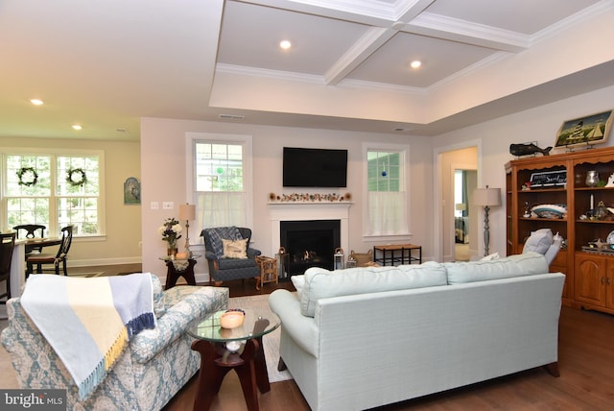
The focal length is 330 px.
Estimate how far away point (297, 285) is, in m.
2.135
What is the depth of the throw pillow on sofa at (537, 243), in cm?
271.5
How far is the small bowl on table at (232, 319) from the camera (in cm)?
197.6
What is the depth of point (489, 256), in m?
2.664
